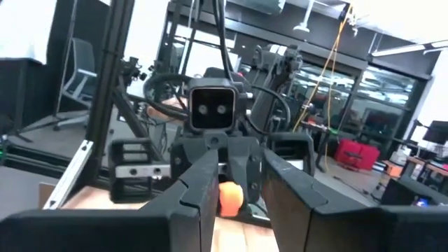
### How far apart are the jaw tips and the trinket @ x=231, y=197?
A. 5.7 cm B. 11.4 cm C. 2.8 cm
C.

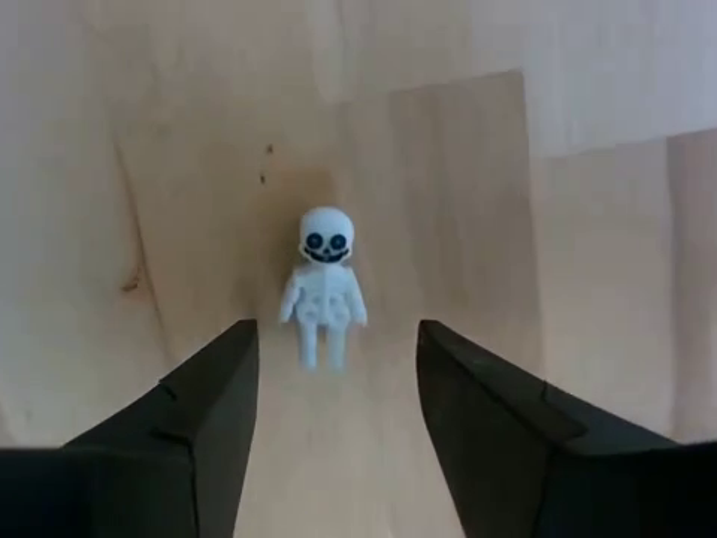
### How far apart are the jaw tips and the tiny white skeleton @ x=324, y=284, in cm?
1.8 cm

